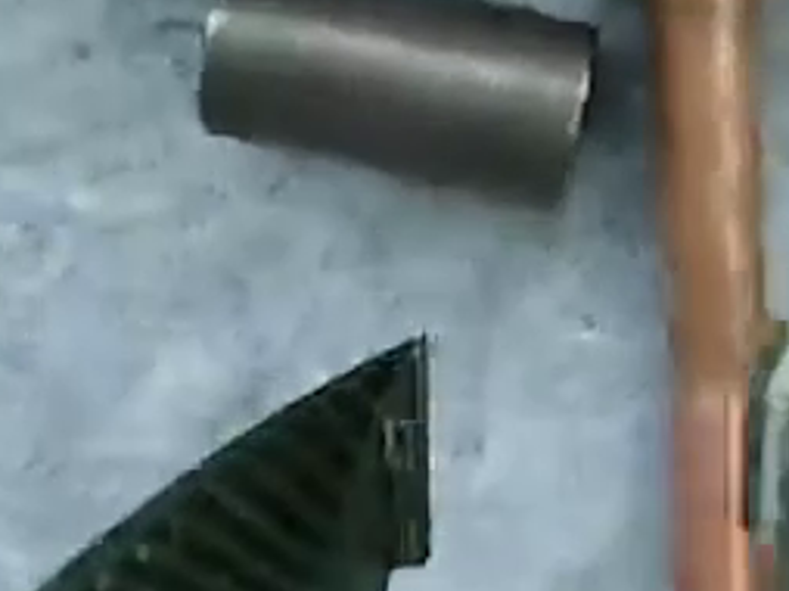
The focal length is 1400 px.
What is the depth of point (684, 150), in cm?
12.3
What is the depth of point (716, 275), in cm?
12.5
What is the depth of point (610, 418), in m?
0.136
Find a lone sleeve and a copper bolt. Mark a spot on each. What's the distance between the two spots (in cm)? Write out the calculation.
Lone sleeve: at (399, 73), depth ≈ 11.7 cm
Copper bolt: at (709, 234), depth ≈ 12.5 cm
Offset across the image ≈ 3.0 cm
Depth offset = 12.5 − 11.7 = 0.8 cm
Straight-line distance = √(offset across the image² + depth offset²) = √(3.0² + 0.8²) = 3.1 cm
